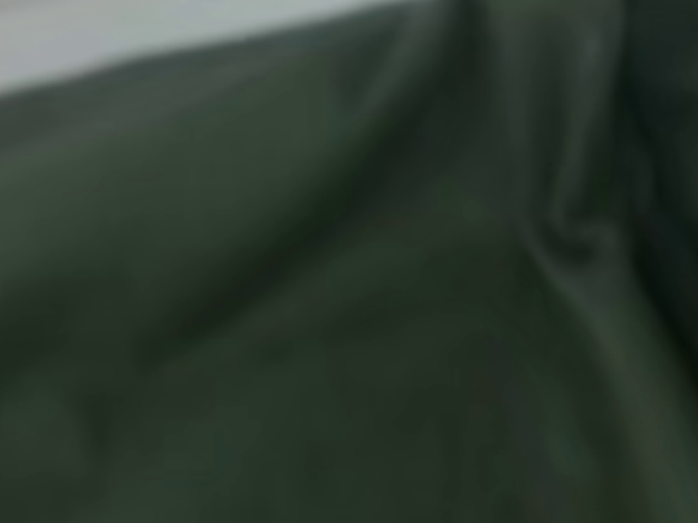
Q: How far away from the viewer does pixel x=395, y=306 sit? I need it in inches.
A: The depth is 12.2 in.
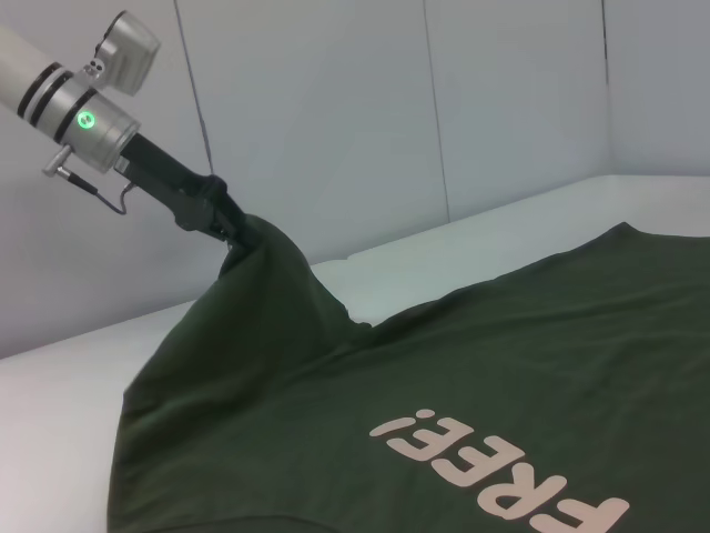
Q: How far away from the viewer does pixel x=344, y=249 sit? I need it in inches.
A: The depth is 40.9 in.
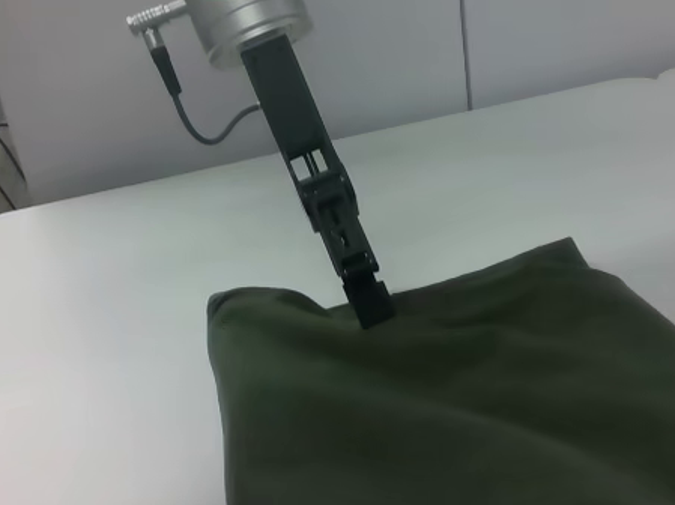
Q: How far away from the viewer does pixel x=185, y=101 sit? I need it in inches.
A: The depth is 31.4 in.
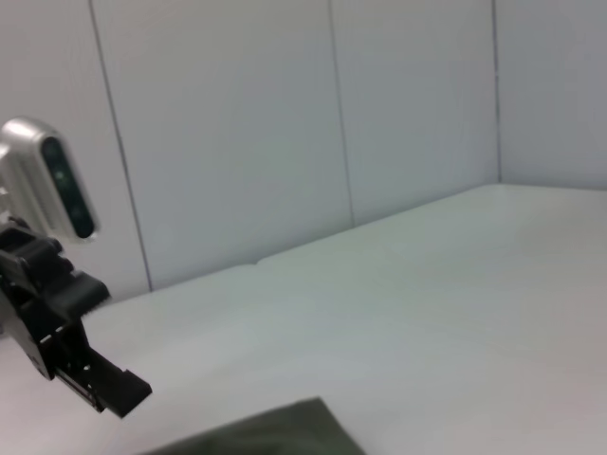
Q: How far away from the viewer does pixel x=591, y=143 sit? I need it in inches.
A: The depth is 41.0 in.
